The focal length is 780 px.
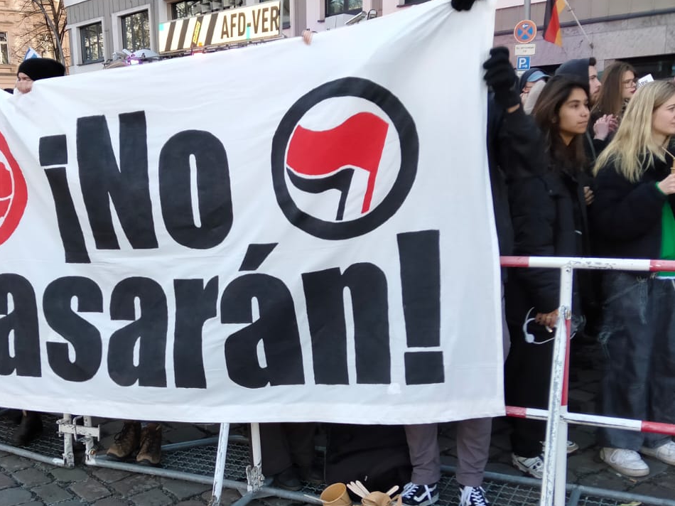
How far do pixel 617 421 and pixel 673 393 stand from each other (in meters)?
1.49

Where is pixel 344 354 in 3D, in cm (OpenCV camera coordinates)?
(3, 43, 328)

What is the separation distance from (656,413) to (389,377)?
5.83 feet

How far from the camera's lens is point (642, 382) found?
4.12 meters

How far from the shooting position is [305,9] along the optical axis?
25.3 metres

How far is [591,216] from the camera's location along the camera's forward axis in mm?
4168

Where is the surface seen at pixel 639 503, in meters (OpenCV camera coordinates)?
(1.39, 1.16, 3.67)

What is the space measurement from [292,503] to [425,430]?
752 mm

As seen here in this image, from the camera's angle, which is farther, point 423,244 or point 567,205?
point 567,205

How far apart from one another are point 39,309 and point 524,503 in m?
2.53

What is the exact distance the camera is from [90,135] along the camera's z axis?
3.72 metres

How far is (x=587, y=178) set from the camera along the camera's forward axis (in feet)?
14.2

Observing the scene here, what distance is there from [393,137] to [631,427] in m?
1.41

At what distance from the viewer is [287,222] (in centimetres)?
332

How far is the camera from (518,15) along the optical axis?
63.7 ft

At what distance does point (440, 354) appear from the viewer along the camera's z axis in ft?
10.4

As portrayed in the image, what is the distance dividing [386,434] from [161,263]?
1.33 meters

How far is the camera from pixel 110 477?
157 inches

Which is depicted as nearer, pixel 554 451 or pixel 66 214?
pixel 554 451

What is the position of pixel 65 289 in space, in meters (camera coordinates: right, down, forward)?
(-1.35, 0.18, 3.78)

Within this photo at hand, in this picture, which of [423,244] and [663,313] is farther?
[663,313]
